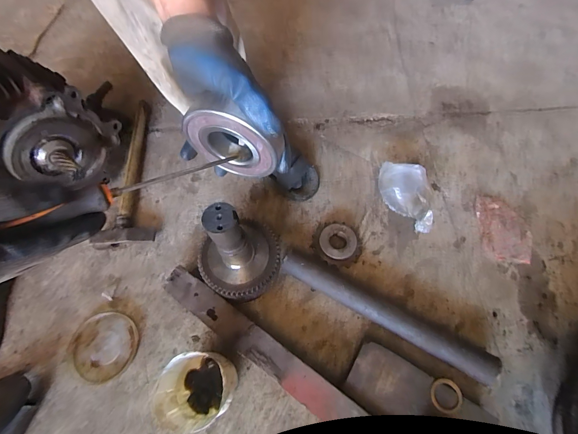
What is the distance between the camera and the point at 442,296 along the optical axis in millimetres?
573

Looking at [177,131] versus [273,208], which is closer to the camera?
[273,208]

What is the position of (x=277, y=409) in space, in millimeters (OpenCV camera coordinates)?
(-19, 318, 500)

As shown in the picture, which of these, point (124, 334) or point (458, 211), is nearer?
point (124, 334)

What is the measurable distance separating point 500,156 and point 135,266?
0.848m

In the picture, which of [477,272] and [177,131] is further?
[177,131]

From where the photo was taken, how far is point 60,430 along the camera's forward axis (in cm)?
49.1

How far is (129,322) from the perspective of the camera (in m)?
0.559

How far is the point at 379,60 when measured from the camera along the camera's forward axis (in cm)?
87.6

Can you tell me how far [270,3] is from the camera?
0.986m

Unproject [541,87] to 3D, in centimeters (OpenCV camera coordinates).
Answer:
(68.3, -35.0, 81.6)

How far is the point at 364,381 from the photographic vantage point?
0.477m

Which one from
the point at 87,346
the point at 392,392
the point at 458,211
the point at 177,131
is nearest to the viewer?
the point at 392,392

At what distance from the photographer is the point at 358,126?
0.751 meters

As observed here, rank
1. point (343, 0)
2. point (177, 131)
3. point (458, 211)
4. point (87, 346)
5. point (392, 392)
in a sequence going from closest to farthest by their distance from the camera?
point (392, 392)
point (87, 346)
point (458, 211)
point (177, 131)
point (343, 0)

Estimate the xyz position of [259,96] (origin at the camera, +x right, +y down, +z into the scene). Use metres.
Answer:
(-0.026, -0.107, 0.267)

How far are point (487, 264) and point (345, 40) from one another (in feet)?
2.413

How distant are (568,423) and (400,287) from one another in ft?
0.907

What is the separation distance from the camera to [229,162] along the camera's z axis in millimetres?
352

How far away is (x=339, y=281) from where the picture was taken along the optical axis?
537 millimetres

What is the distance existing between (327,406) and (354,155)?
0.516 meters

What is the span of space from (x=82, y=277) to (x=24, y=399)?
208 millimetres

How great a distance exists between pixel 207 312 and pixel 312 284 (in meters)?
0.188
